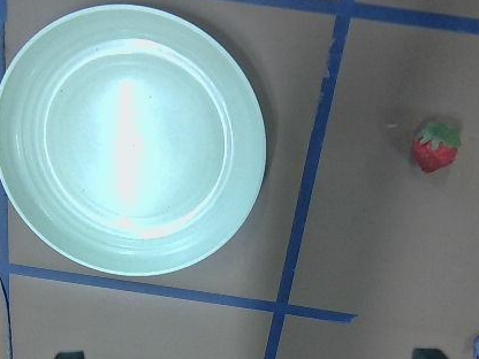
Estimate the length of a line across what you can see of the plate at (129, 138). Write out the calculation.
Physical size ≈ 19.5 cm
Edge pixels: (129, 5), (129, 275)
Size in the image = 275 - 5 = 270 px
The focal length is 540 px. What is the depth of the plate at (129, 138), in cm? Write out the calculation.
Distance from the camera = focal length × physical size / size in the image = 540 × 19.5 / 270 = 39.0 cm
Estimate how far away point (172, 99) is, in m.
0.384
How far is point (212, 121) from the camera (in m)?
0.386
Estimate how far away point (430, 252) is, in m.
0.423
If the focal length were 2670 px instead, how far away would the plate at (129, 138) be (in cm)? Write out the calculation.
Distance from the camera = focal length × physical size / size in the image = 2670 × 19.5 / 270 = 192.8 cm
